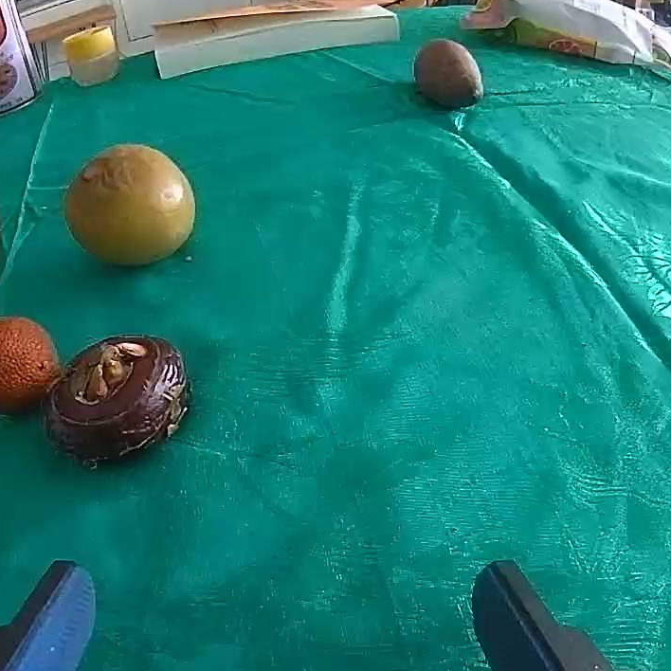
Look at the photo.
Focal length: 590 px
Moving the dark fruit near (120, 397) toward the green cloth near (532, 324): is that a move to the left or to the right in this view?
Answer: right
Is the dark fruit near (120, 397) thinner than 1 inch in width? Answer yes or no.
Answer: No.
